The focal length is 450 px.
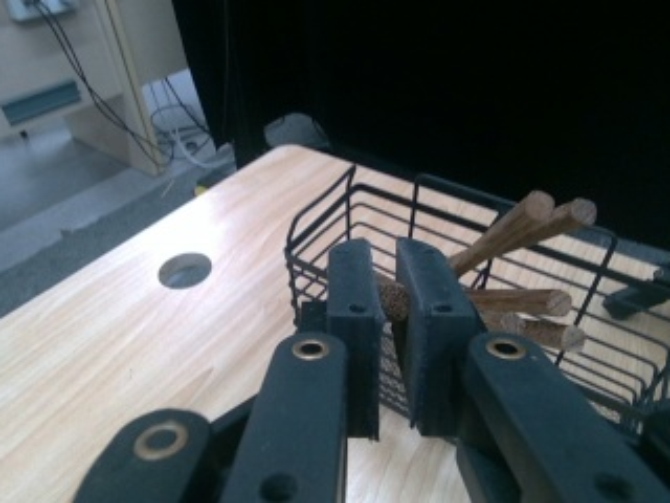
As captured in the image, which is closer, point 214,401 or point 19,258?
point 214,401

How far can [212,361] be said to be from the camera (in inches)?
13.68

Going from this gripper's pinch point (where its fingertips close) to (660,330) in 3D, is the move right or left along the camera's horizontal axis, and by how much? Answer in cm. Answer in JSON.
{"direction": "right", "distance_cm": 25.7}

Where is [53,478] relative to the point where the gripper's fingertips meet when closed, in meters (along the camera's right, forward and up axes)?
(-0.187, 0.170, -0.136)

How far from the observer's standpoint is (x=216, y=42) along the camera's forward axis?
1293 mm

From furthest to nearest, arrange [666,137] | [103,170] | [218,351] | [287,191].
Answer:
[103,170] → [666,137] → [287,191] → [218,351]

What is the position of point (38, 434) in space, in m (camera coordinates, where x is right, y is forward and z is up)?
(-0.200, 0.303, -0.124)

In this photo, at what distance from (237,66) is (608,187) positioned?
106.5 centimetres

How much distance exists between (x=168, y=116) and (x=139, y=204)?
1.743 ft

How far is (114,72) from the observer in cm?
139.1

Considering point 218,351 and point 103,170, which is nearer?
point 218,351

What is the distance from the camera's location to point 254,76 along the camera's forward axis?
1.41 meters

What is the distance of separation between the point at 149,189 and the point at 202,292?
4.434 feet

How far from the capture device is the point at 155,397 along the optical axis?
0.33 m

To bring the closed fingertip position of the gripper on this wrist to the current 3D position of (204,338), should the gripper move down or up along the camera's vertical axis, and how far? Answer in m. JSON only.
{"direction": "down", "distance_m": 0.064}

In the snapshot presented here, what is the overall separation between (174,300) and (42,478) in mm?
157

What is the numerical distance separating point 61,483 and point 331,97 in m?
1.42

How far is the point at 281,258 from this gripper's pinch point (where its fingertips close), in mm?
328

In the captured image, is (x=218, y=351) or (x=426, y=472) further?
(x=218, y=351)

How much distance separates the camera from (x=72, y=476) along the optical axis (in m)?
0.28

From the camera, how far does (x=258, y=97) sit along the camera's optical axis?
146.8cm

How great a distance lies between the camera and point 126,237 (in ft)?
4.64

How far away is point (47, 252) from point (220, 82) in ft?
2.41

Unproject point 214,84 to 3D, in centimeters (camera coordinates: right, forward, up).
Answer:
(-37.0, 138.8, 51.2)

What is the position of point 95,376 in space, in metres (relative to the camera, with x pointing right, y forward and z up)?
(-0.180, 0.339, -0.094)

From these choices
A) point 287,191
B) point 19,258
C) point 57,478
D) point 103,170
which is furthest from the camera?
point 103,170

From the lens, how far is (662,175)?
1025 millimetres
